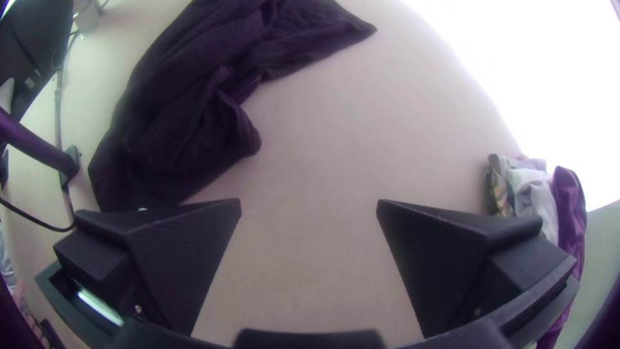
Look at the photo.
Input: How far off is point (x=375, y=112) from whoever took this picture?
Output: 28.1cm
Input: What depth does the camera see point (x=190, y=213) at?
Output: 6.4cm
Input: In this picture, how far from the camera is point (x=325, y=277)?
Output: 20.1cm
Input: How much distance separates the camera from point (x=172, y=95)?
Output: 17.4cm
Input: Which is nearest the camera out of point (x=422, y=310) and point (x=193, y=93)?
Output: point (x=422, y=310)
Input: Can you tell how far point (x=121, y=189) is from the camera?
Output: 17.3cm
